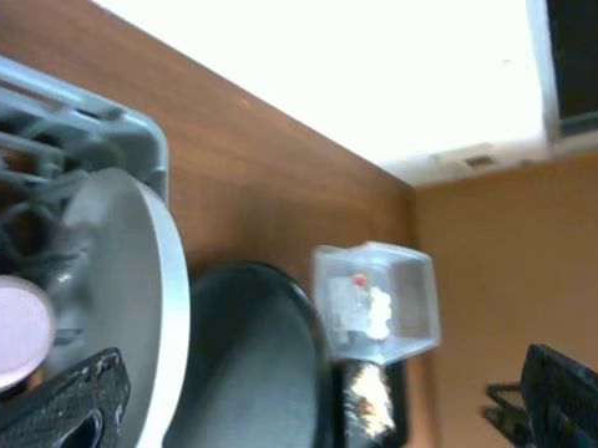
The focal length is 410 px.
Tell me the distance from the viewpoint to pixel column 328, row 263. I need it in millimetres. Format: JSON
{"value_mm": 657}
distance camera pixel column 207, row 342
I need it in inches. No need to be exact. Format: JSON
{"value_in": 18}
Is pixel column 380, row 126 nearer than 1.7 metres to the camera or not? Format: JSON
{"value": true}
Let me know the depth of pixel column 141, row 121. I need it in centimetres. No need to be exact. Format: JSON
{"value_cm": 32}
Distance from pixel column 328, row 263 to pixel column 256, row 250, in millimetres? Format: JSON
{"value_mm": 148}
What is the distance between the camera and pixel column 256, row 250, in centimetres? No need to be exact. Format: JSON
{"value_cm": 56}
